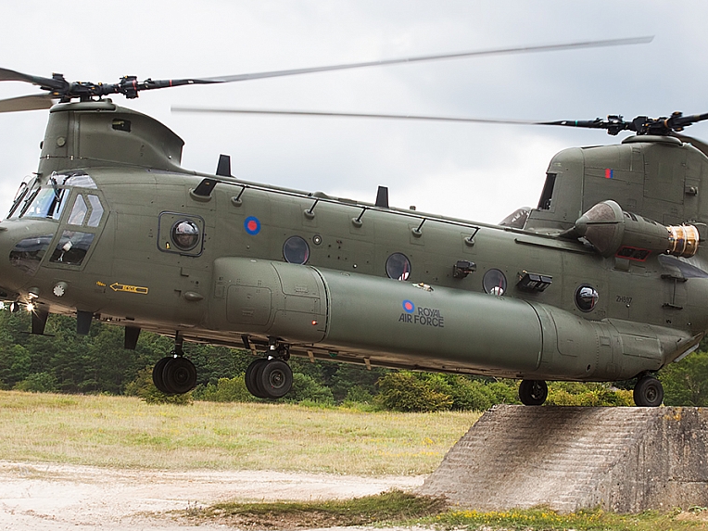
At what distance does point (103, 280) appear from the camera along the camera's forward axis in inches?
564

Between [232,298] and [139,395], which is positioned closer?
[232,298]

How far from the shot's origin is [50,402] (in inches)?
1682

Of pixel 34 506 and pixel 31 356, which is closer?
pixel 34 506

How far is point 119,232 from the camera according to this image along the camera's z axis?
14.5 metres

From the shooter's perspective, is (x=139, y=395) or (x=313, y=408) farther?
(x=139, y=395)

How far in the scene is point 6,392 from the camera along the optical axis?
1863 inches

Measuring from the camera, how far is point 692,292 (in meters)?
19.8

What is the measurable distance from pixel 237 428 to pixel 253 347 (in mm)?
21298

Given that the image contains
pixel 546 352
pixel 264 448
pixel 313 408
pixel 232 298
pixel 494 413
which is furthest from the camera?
pixel 313 408

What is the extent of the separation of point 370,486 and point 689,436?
8953 millimetres

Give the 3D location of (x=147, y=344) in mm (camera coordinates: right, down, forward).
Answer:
(-13910, 5317, 65688)

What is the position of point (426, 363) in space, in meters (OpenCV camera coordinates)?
(1.27, 1.71, 16.91)

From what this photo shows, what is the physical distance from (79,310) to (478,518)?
25.1 feet

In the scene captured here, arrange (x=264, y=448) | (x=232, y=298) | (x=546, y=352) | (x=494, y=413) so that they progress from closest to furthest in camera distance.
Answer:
(x=232, y=298) → (x=546, y=352) → (x=494, y=413) → (x=264, y=448)

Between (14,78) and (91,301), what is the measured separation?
11.8 ft

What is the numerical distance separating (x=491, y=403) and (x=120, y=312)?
126 ft

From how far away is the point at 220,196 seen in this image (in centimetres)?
1543

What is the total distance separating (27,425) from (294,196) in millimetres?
23213

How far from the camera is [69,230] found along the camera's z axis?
1430 centimetres

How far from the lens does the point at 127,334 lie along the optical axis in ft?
54.3

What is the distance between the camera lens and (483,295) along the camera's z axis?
56.9ft

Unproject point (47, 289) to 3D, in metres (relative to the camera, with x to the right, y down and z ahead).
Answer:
(-4.44, 0.35, 14.15)
